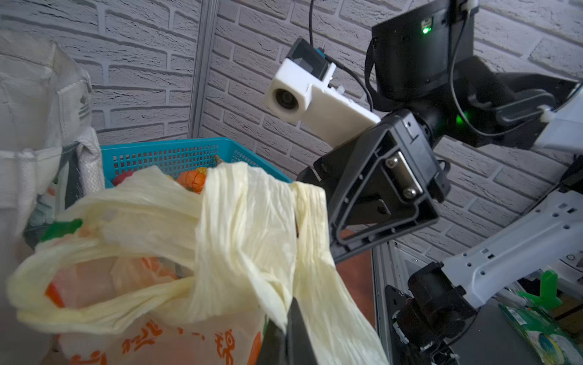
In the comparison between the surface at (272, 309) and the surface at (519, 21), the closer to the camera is the surface at (272, 309).
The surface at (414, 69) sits 17.0 cm from the camera.
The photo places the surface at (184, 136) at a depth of 75.8 cm.
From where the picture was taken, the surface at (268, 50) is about 61.1 cm away.
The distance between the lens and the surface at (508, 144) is 21.9 cm.
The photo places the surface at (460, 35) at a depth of 15.3 cm.
